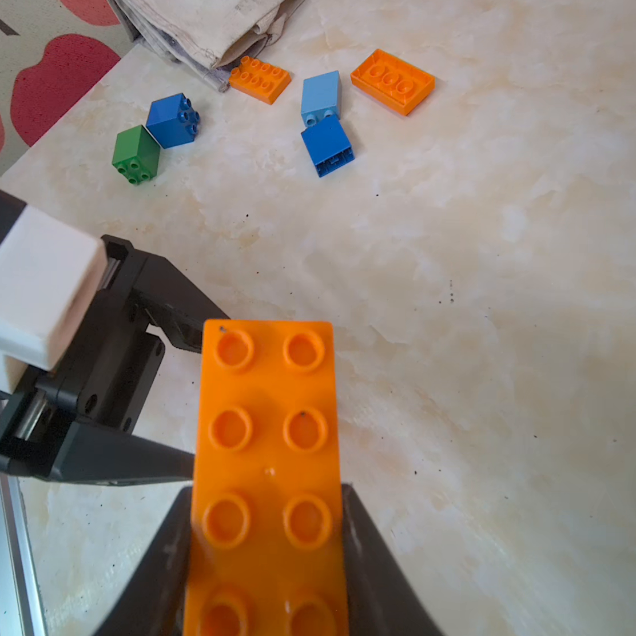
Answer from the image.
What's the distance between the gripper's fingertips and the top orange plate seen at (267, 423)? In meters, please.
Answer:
about 0.025 m
